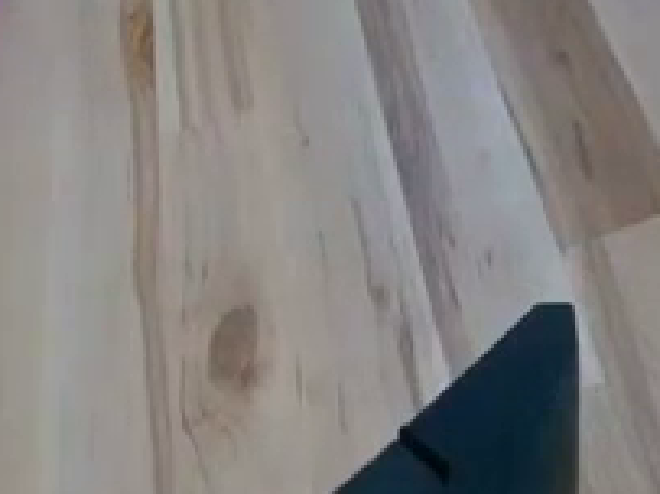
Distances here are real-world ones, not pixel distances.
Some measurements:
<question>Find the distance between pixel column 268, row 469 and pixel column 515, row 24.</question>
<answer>19.0 centimeters.</answer>
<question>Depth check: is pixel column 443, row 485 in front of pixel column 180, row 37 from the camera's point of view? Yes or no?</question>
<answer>Yes.</answer>
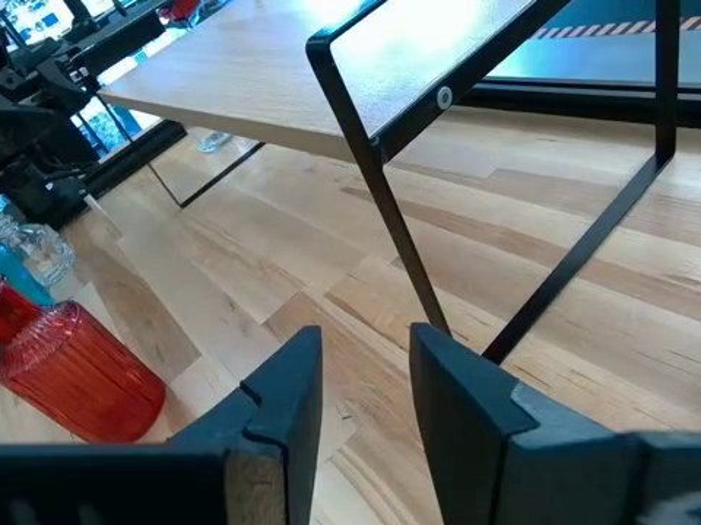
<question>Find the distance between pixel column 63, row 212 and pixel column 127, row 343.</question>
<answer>36.6 centimeters.</answer>
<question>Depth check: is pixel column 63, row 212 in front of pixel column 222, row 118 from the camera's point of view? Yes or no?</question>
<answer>No.</answer>
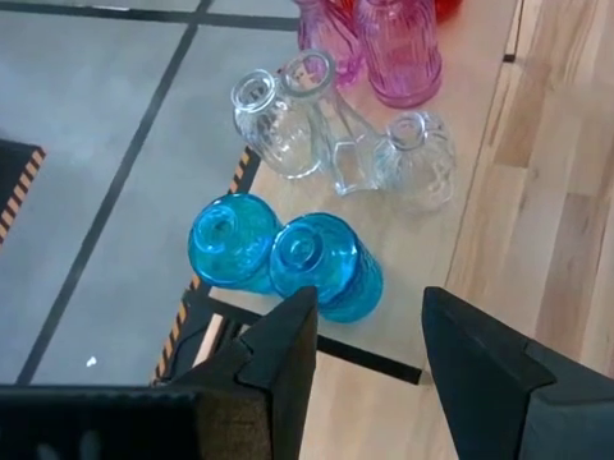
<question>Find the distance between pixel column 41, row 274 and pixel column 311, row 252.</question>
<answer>197.8 centimeters.</answer>
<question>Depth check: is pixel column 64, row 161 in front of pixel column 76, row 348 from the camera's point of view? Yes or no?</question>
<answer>No.</answer>
